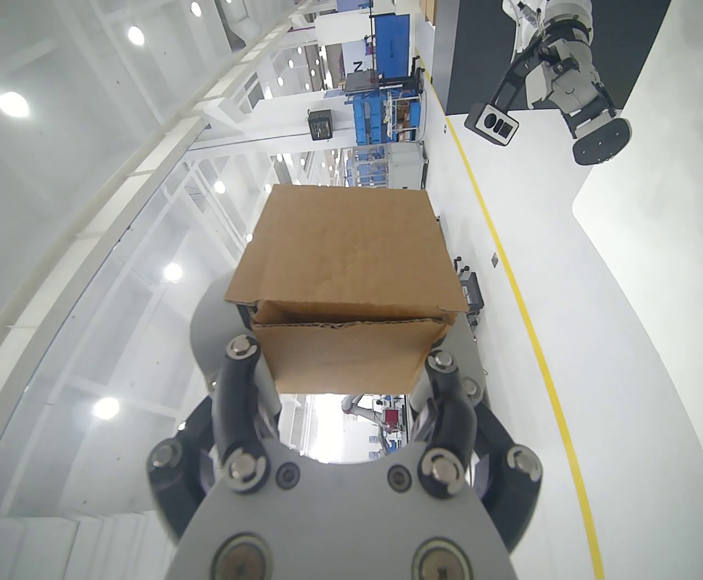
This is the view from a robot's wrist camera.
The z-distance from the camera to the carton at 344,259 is 106 millimetres.
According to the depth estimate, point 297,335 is 98 millimetres from the camera.
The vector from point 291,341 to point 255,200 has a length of 8472 millimetres.
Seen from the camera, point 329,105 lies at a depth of 6200 millimetres.
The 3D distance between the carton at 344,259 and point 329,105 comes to 7600 millimetres.
